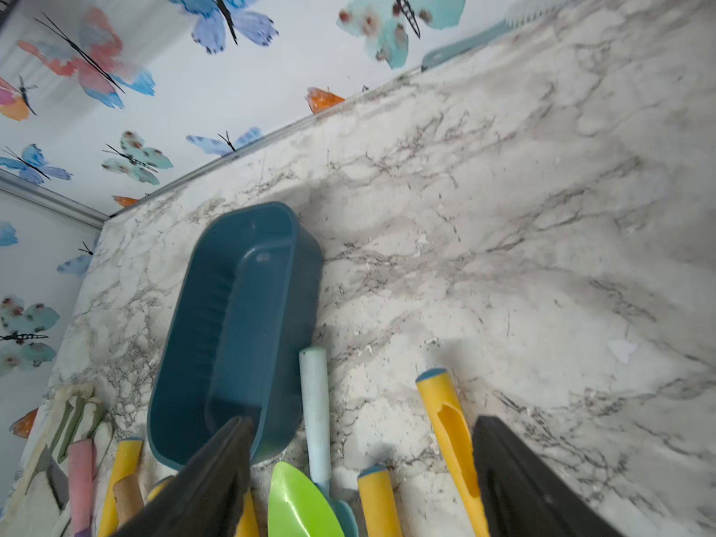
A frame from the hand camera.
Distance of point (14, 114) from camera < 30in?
yep
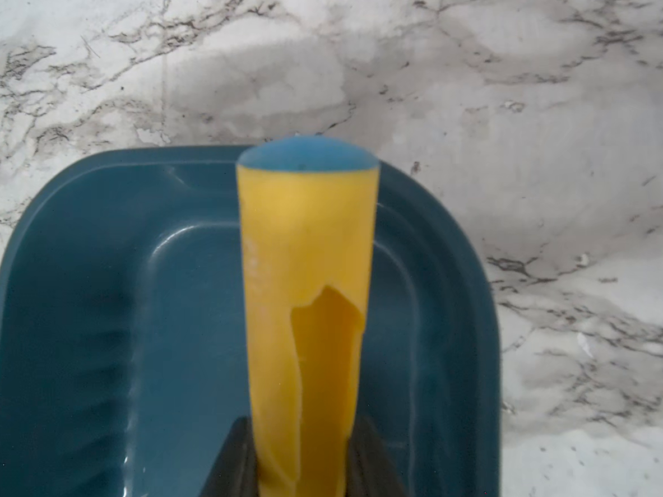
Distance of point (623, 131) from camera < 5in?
nope
